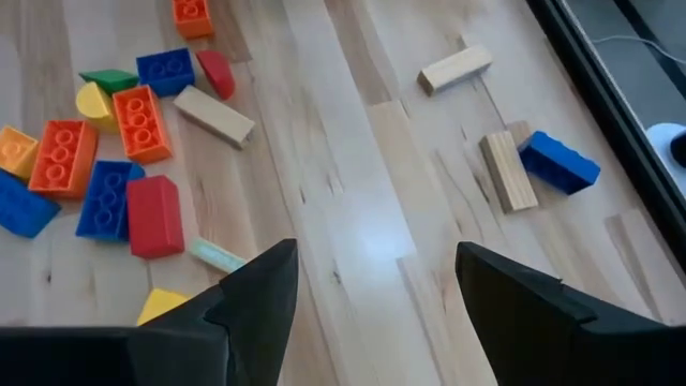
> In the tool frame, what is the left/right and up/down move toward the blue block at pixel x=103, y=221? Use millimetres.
Go 208 millimetres left and 62 millimetres down.
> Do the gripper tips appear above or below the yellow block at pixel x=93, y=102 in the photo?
The gripper tips appear below the yellow block at pixel x=93, y=102 in the photo.
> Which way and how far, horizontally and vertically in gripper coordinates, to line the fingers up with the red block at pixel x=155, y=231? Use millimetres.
It's 158 millimetres left and 63 millimetres down.
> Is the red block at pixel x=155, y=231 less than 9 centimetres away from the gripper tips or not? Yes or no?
No.
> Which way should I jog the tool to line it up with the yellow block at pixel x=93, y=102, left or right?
Should be left.
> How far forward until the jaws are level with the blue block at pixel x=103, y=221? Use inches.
Still 6.2 inches.
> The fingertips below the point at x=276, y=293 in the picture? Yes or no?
No.
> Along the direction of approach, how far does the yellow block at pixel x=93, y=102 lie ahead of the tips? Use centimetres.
20.8 centimetres in the pointing direction.
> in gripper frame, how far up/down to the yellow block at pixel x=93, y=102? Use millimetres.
You'd move 27 millimetres up.
